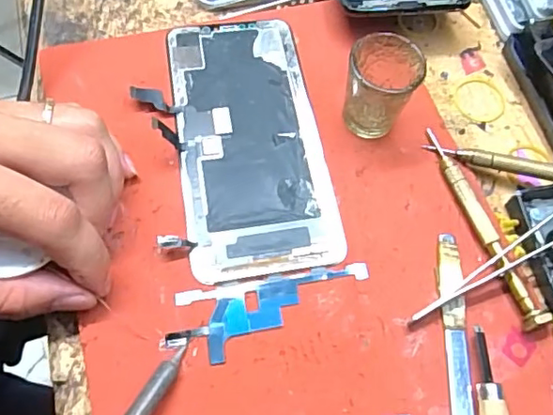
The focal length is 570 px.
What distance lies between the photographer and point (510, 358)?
26.0 cm

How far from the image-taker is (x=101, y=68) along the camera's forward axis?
12.02 inches

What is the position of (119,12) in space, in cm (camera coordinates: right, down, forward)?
(-9.4, -11.6, 33.2)

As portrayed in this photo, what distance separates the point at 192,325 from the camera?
0.845 ft

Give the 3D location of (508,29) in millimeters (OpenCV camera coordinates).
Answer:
(140, -107, 333)

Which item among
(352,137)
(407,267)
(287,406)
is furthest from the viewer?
(352,137)

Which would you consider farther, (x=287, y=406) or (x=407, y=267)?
(x=407, y=267)

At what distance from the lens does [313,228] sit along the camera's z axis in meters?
0.279

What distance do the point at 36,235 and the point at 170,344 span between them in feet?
0.246

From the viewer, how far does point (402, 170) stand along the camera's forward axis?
29.8 cm

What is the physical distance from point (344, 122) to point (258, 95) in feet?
0.160

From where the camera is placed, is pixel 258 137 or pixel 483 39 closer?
pixel 258 137

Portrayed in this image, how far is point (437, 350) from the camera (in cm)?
26.1

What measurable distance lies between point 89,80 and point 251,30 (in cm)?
9.5

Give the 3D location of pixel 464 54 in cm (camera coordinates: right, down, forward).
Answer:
(11.4, -9.2, 33.6)

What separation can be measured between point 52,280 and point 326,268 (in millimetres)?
119

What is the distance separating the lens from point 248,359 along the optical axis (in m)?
0.254

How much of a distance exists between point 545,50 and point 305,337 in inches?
7.82

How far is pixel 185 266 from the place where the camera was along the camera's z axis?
0.876 feet

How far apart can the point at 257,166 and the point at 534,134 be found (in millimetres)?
158

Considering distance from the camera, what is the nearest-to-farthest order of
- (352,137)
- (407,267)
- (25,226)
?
(25,226)
(407,267)
(352,137)

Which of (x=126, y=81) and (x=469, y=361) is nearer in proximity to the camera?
(x=469, y=361)

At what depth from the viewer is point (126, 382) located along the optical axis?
0.819 ft
